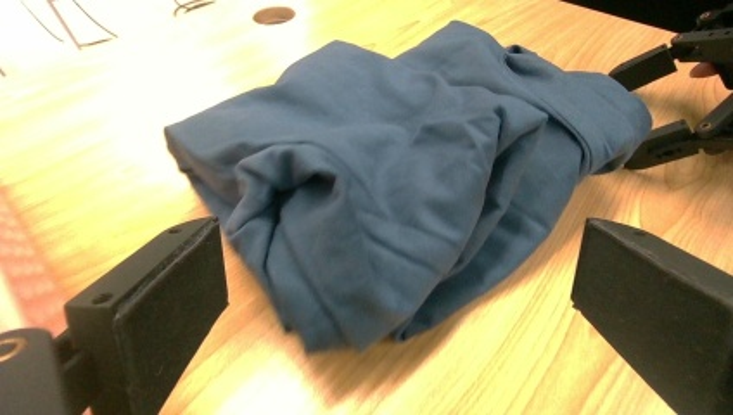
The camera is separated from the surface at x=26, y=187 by 0.259 m.
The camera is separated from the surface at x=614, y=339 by 0.080 m.
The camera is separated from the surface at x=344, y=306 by 0.150 m.
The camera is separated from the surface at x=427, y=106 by 0.207 m.
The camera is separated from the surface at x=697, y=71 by 0.277 m.
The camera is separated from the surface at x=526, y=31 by 0.392 m.
